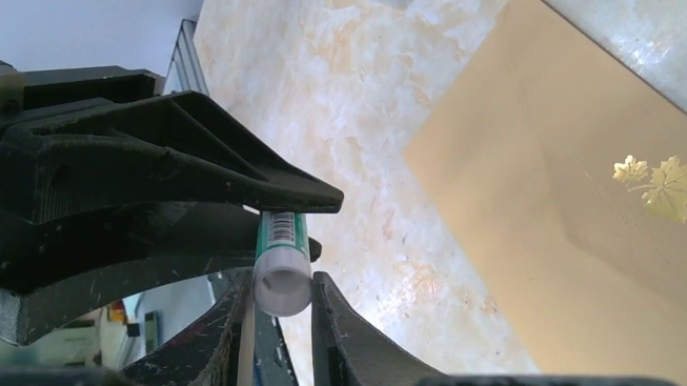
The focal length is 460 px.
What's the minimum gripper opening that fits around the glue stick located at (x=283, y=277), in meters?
About 0.017 m.
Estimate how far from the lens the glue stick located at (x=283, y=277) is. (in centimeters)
About 14.3 cm.
